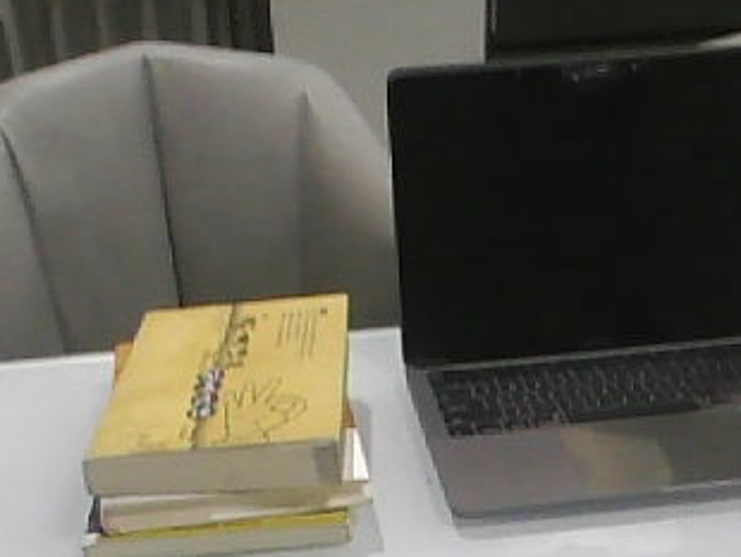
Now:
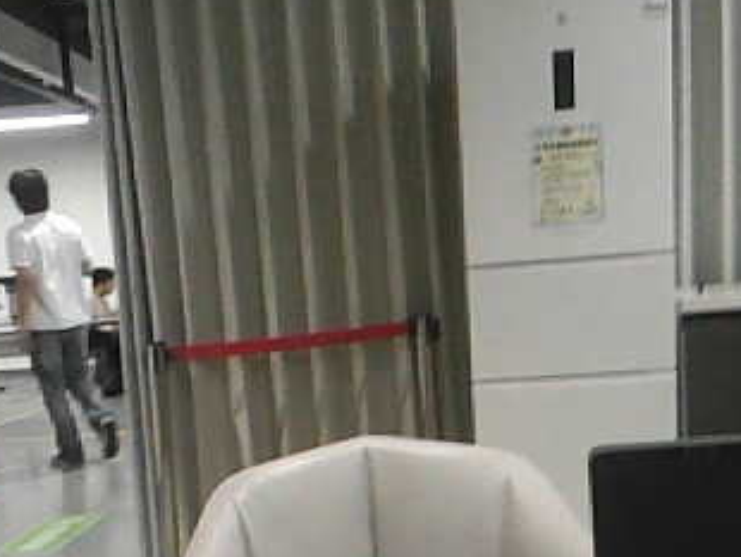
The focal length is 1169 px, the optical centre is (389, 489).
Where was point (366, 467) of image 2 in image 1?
[147, 80]
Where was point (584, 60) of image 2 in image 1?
out of view
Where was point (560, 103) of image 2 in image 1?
out of view
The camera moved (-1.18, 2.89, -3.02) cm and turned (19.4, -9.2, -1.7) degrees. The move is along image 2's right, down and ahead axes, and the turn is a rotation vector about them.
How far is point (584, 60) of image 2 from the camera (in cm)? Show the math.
Same point in image 1: out of view, so can't triangulate
Depth by eye ≈ 324.5 cm
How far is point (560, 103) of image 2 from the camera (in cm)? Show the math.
Same point in image 1: out of view, so can't triangulate
Depth by eye ≈ 327.6 cm
